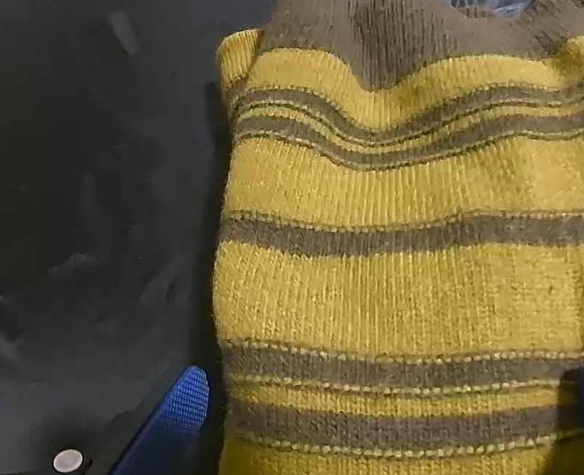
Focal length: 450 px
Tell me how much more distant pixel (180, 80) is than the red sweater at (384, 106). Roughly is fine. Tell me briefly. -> This image doesn't seem to have a red sweater in it.
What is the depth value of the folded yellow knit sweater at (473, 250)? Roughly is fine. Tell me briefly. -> About 12 centimeters.
